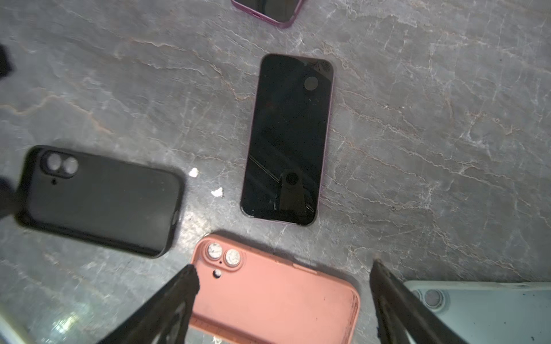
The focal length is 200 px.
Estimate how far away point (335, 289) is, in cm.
17.4
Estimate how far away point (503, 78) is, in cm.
18.7
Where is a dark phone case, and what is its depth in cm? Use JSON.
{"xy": [115, 205], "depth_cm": 18.5}
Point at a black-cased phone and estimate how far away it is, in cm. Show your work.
Location: (284, 167)
Opposite edges: (276, 220), (300, 57)
Size in pixels = √((300 − 276)² + (220 − 57)²) = 165 px
True size ≈ 14.4 cm
Depth = focal length × true size ÷ size in pixels = 200 × 14.4 ÷ 165 = 17.5 cm
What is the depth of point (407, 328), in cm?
6.7
